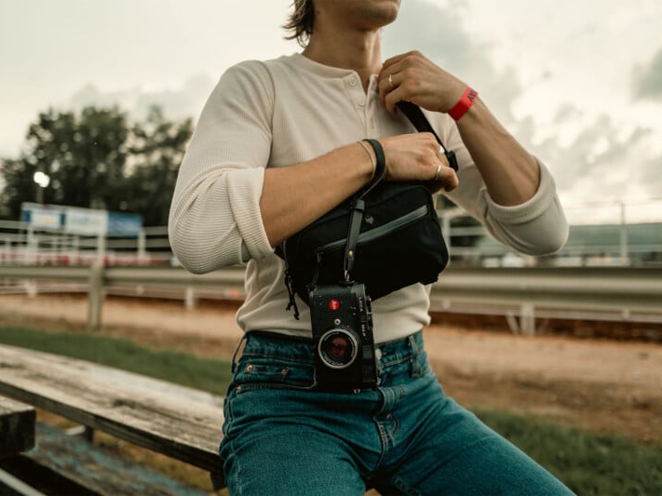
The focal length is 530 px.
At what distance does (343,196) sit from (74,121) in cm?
4457

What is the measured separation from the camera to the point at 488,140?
123 cm

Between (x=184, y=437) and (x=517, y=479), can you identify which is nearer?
(x=517, y=479)

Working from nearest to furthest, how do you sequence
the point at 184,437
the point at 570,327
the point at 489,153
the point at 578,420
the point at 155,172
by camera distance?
1. the point at 489,153
2. the point at 184,437
3. the point at 578,420
4. the point at 570,327
5. the point at 155,172

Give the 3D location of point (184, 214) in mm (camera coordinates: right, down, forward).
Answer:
(-263, -60, 963)

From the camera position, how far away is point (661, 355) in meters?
5.28

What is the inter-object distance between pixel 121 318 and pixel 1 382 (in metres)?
6.44

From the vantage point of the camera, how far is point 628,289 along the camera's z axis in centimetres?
273

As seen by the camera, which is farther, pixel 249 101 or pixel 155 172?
pixel 155 172

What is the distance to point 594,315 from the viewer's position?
7223 mm

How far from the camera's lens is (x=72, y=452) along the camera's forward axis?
6.53ft

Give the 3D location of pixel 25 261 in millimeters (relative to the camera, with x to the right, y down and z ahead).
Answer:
(-9407, 400, 16495)

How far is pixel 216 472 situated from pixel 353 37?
1097 millimetres

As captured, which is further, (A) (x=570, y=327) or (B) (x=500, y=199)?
(A) (x=570, y=327)

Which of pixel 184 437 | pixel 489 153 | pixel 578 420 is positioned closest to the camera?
pixel 489 153

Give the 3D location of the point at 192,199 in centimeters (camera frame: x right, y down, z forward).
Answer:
(-25, -9, 96)

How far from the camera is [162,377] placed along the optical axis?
397 cm

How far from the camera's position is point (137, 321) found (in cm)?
795

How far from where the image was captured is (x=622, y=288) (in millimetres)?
2771

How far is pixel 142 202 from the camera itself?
3859cm

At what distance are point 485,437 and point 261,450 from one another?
474mm

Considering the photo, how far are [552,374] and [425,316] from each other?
12.0 feet

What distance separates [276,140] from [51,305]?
35.2 feet
